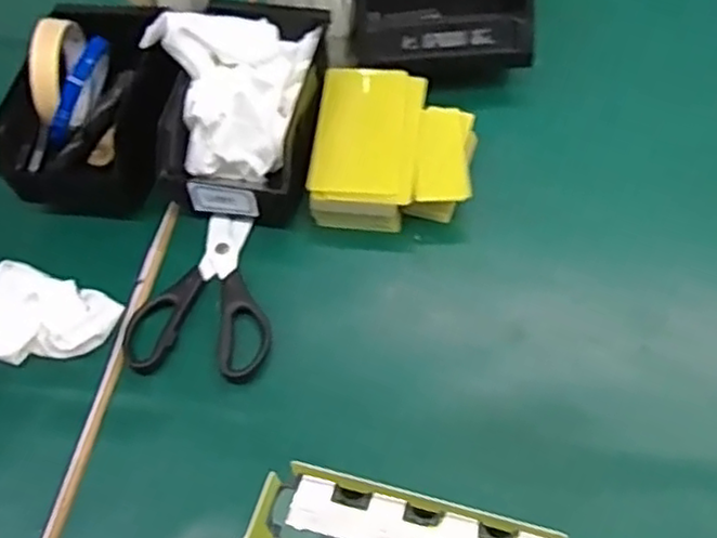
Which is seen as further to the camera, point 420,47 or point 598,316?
point 420,47

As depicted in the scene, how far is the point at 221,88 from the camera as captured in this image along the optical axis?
61.2 cm

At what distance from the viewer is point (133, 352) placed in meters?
0.534

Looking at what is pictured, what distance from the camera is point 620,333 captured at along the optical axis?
1.657 feet

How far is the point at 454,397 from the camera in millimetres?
490

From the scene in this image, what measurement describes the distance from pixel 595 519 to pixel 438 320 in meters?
0.188

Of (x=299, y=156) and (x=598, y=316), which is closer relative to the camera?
(x=598, y=316)

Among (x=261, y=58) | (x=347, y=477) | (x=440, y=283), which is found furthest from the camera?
(x=261, y=58)

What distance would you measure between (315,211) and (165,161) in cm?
12.3

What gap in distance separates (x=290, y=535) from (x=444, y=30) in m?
0.487

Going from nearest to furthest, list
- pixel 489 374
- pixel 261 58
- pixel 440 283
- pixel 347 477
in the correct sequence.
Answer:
pixel 347 477 < pixel 489 374 < pixel 440 283 < pixel 261 58

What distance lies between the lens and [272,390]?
51.0 centimetres

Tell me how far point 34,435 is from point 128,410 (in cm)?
7.0

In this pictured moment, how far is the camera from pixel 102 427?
20.05 inches

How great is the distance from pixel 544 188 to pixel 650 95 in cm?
14.9

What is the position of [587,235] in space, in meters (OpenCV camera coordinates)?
(0.188, -0.025, 0.572)

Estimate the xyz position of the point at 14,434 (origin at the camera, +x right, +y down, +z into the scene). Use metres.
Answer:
(-0.250, 0.124, 0.517)

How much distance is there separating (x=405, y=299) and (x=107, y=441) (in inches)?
9.59

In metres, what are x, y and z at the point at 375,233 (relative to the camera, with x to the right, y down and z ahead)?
(0.016, -0.026, 0.603)

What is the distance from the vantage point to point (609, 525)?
0.418 metres

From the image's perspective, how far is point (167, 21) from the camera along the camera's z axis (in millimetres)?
595

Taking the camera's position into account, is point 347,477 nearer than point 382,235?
Yes

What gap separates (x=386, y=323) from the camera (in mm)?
538
